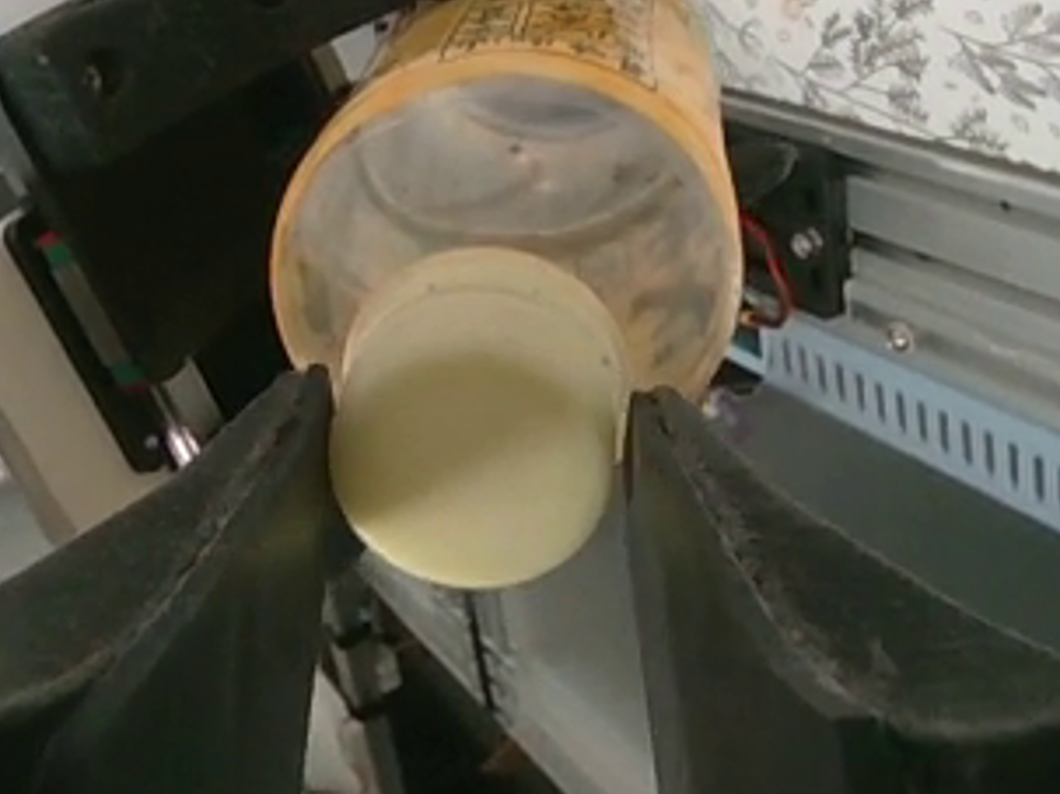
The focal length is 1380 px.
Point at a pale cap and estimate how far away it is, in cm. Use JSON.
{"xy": [481, 414], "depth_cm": 14.1}
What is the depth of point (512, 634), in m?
1.01
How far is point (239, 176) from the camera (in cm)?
24.7
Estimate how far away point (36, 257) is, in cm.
22.4
